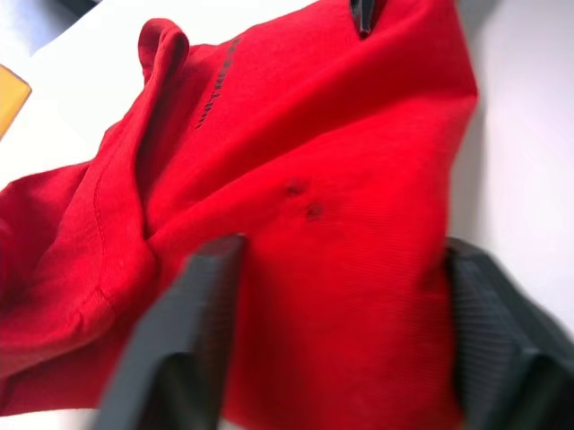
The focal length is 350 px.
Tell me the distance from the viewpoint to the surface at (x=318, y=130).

Roughly 10.9 cm.

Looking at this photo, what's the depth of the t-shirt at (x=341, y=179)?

Roughly 9.3 cm.

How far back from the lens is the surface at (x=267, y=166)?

I'd estimate 10.9 cm.

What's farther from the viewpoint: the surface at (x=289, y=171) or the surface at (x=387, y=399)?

Probably the surface at (x=289, y=171).

